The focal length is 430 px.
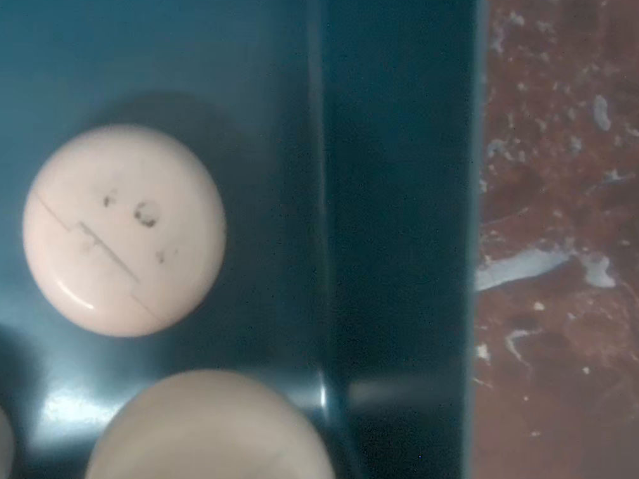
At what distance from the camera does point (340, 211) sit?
0.13m

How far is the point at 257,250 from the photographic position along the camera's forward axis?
0.412 ft

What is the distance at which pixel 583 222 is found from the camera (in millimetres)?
162

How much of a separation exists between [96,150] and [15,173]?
0.111 ft

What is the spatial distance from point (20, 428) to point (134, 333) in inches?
2.07

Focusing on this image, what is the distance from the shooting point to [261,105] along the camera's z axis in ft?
0.40

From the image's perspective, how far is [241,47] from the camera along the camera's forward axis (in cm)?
11.7

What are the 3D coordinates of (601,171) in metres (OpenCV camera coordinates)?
(0.083, -0.019, 0.161)

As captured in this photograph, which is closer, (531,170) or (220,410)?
(220,410)

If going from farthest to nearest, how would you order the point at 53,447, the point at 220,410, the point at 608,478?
the point at 608,478 > the point at 53,447 > the point at 220,410

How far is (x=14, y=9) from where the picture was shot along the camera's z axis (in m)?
0.10

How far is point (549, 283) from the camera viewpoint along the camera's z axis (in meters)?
0.16

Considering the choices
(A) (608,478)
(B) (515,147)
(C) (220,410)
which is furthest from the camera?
(A) (608,478)

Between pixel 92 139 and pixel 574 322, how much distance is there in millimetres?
158

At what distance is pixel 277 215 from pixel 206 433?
0.219ft

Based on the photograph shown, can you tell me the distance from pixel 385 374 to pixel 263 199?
5.4 cm

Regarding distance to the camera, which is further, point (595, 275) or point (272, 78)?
point (595, 275)

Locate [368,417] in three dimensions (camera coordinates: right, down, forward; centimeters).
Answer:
(1.2, 4.7, 12.6)

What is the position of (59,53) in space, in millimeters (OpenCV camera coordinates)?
(-68, -46, 100)

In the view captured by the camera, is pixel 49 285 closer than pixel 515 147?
Yes

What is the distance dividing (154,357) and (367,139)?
3.21 inches

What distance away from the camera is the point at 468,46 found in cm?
7.6

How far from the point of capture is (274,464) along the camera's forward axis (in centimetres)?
7.5
